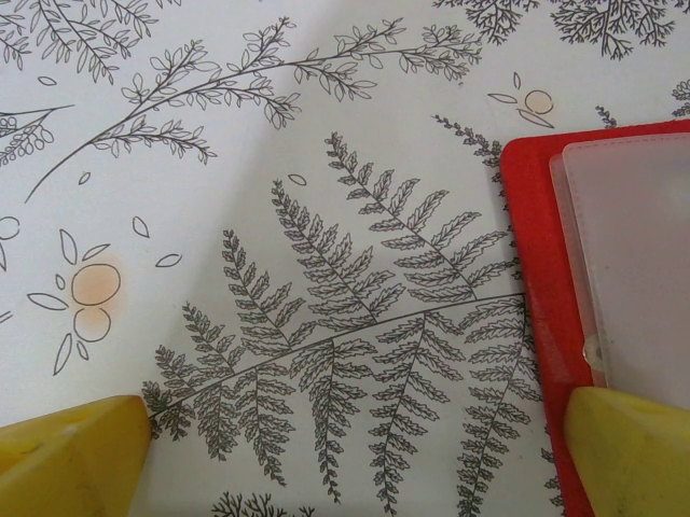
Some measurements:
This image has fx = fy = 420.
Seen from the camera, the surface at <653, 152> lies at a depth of 10.2 cm.
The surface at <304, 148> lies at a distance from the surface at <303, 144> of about 0.1 cm.
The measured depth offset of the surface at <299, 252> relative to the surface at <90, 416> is 2.6 cm.
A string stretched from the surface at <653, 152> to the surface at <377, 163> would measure 6.8 cm.
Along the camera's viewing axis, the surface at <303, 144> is 11.3 cm out.
